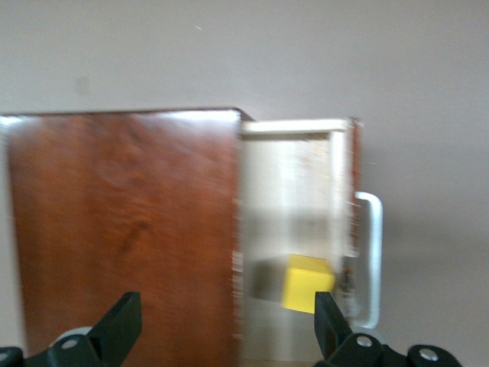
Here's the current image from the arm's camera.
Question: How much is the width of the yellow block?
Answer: approx. 5.3 cm

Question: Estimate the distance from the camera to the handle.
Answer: approx. 46.6 cm

